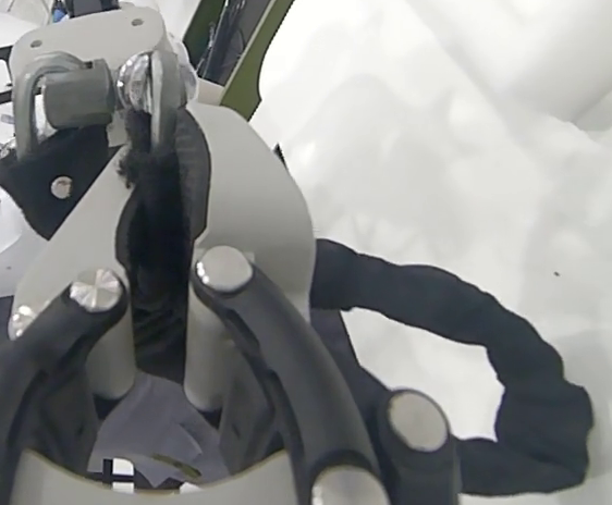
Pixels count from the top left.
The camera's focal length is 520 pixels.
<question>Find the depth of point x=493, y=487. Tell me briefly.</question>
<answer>Close to 228 mm.</answer>
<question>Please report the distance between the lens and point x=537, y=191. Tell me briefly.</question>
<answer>Estimated at 292 mm.</answer>
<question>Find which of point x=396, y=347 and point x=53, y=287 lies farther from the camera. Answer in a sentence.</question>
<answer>That's point x=396, y=347.</answer>
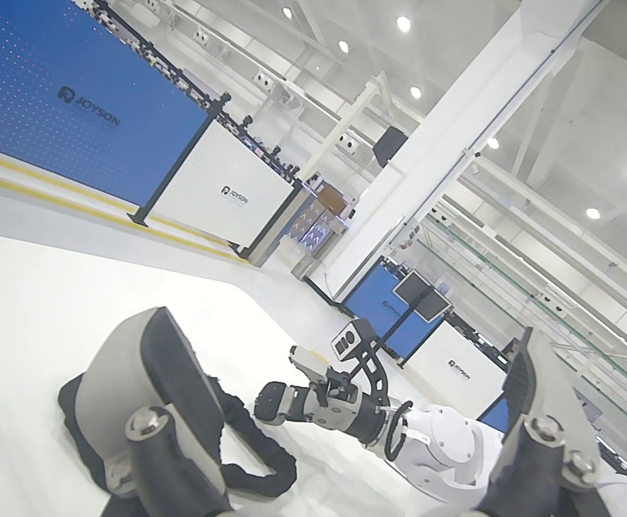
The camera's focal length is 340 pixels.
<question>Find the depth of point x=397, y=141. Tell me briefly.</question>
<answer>Close to 4794 mm.</answer>
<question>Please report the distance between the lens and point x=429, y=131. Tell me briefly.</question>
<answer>Estimated at 4406 mm.</answer>
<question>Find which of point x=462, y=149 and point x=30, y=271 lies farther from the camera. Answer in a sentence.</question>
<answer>That's point x=462, y=149.</answer>
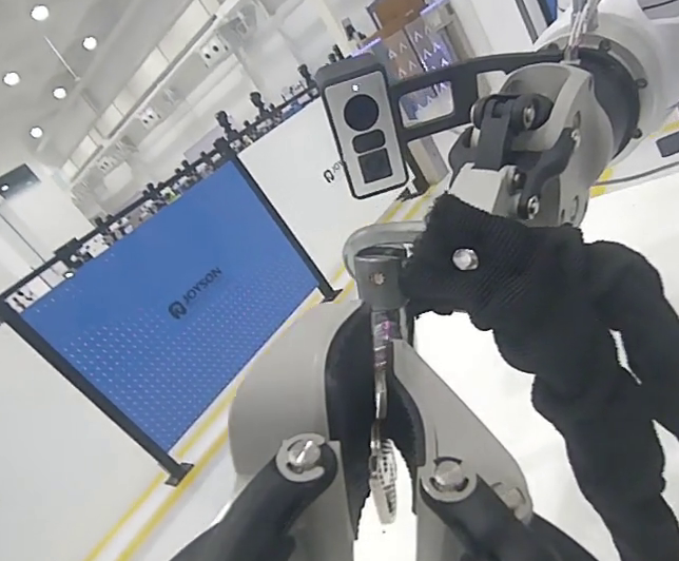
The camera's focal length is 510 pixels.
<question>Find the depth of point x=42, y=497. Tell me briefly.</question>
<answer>Close to 2111 mm.</answer>
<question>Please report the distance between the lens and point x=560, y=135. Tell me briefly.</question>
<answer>Estimated at 199 mm.</answer>
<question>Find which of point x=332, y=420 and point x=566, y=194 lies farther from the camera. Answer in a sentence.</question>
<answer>That's point x=566, y=194.</answer>
